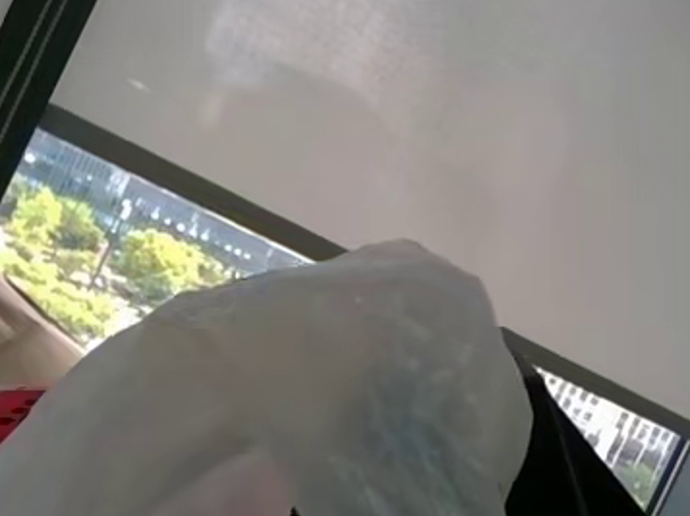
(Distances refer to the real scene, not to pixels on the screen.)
Length of the straight line joining pixel [244, 176] and pixel [408, 91]?
Answer: The distance separating pixel [244, 176] and pixel [408, 91] is roughly 236 mm.
pixel [480, 339] or pixel [447, 18] nearer to camera
Answer: Of pixel [480, 339] and pixel [447, 18], nearest the camera position is pixel [480, 339].
How far away from the viewer does pixel [408, 91] sit?
Answer: The camera is separated from pixel [408, 91] by 972 mm.
Tell me if pixel [261, 227] is nearer to the camera than 460 mm. Return a boolean.
Answer: False
From this vantage point, how far off is pixel [503, 418]?
Answer: The z-distance from the camera to pixel [503, 418] is 68 mm.
Estimate the real-world distance between pixel [503, 418] and pixel [480, 339].
Answer: The direct distance between pixel [503, 418] and pixel [480, 339] works out to 8 mm.
How far from the camera would you say pixel [244, 176] is?
Answer: Pixel [244, 176] sits 917 mm from the camera.
Let me know the depth of pixel [385, 188].
Answer: The estimated depth of pixel [385, 188] from the camera is 983 mm.
